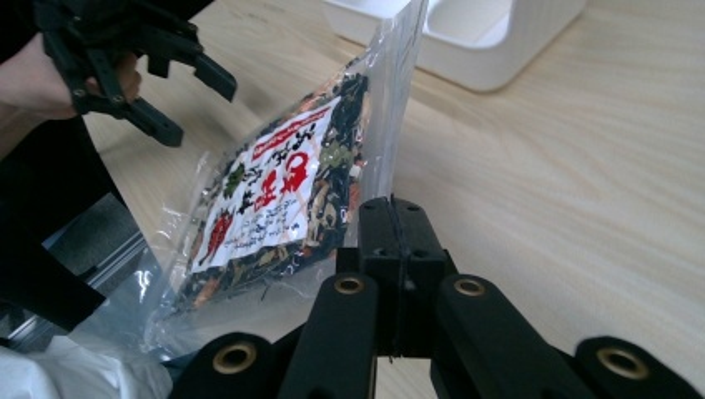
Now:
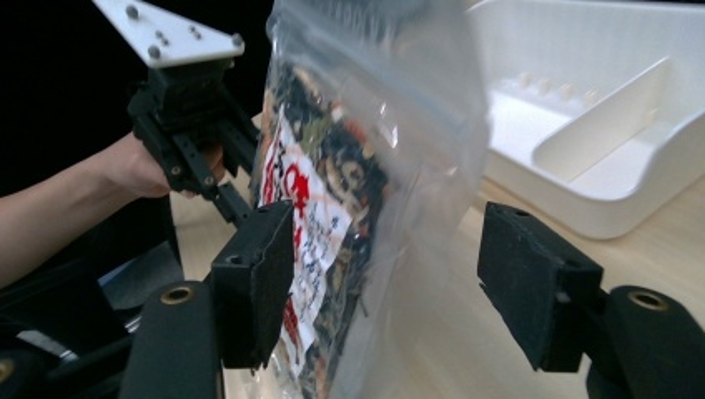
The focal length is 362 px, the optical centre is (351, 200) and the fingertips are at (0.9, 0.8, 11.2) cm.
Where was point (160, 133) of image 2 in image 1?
[69, 50]
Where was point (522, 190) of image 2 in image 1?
[426, 61]
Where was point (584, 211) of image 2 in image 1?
[471, 65]
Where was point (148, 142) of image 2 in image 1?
[56, 60]
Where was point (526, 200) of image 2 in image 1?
[429, 69]
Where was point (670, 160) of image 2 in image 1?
[532, 6]
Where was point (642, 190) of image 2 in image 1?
[513, 34]
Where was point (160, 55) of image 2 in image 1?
out of view
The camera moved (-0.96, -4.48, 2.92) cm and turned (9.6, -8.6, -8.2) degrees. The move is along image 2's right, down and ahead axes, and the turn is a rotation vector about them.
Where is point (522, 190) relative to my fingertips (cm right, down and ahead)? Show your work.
Same point in image 1: (426, 61)
Lens distortion: small
Corrected for the turn = (426, 61) rotated by (-9.6, 8.6, 8.2) degrees = (495, 138)
Disparity in y = 138 - 190 = -52 px
Pixels from centre = 138 - 200 = -62 px
Depth = (focal length * move down - pixels from centre * move ahead) / disparity = (362 * (-4.48) - (-62) * 2.92) / (-52) = (-1621.76 - (-181.04)) / (-52) = -1440.72 / (-52) = 27.7 cm
Right of the camera = (x - centre x) * depth / focal length = (522 - 351) * 27.7 / 362 = 13.1 cm
Down from the camera = (y - centre y) * depth / focal length = (190 - 200) * 27.7 / 362 = -0.8 cm
From the fingertips = (right, down, depth) - fingertips = (13.1, -0.8, 27.7) - (0.9, 0.8, 11.2) = (12.2, -1.6, 16.5) cm
Between the fingers? no
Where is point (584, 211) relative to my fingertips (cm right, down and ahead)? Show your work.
Same point in image 1: (471, 65)
Lens distortion: small
Corrected for the turn = (471, 65) rotated by (-9.6, 8.6, 8.2) degrees = (543, 146)
Disparity in y = 146 - 211 = -65 px
Pixels from centre = 146 - 200 = -54 px
Depth = (focal length * move down - pixels from centre * move ahead) / disparity = (362 * (-4.48) - (-54) * 2.92) / (-65) = (-1621.76 - (-157.68)) / (-65) = -1464.08 / (-65) = 22.5 cm
Right of the camera = (x - centre x) * depth / focal length = (584 - 351) * 22.5 / 362 = 14.5 cm
Down from the camera = (y - centre y) * depth / focal length = (211 - 200) * 22.5 / 362 = 0.7 cm
From the fingertips = (right, down, depth) - fingertips = (14.5, 0.7, 22.5) - (0.9, 0.8, 11.2) = (13.6, -0.1, 11.3) cm
Between the fingers? no
